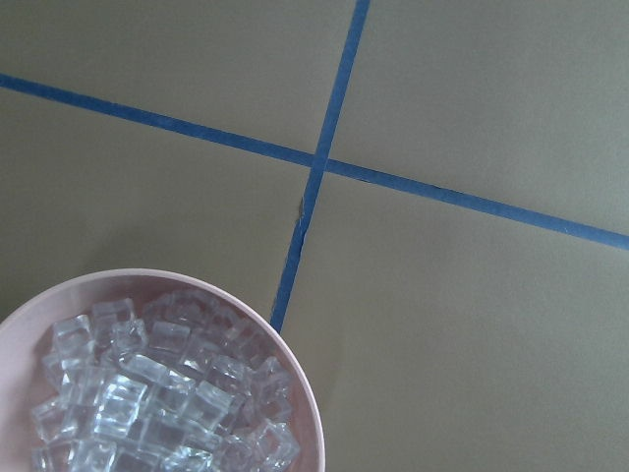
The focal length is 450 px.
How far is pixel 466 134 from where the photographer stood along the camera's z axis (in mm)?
343

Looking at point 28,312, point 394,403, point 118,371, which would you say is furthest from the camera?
point 394,403

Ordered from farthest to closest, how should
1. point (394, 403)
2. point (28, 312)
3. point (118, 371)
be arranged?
point (394, 403) > point (118, 371) > point (28, 312)

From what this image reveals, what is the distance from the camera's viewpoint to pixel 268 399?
291 millimetres

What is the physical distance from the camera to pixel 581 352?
33.7 centimetres

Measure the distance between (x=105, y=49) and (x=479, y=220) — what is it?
1.021 ft

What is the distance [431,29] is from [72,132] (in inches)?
11.18

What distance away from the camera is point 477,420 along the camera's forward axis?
335 millimetres

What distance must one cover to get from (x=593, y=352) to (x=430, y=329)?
0.122 metres

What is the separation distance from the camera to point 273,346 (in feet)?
0.947

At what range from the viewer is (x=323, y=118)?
0.343m

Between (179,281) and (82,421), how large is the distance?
11.4 cm

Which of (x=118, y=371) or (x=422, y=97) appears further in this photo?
(x=422, y=97)

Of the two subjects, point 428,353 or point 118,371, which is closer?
point 118,371

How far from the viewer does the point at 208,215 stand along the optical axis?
0.341 metres

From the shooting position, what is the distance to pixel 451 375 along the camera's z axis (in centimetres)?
33.6

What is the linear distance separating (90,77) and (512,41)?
32.2 centimetres

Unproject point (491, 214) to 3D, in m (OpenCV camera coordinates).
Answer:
(0.132, -0.015, 0.341)

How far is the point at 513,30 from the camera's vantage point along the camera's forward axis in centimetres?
34.6

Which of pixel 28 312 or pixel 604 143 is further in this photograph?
pixel 604 143

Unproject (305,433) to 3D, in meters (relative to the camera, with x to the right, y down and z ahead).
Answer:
(-0.006, 0.119, 0.273)

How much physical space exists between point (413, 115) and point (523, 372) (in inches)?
8.19

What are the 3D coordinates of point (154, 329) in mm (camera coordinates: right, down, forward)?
(-102, 61, 288)
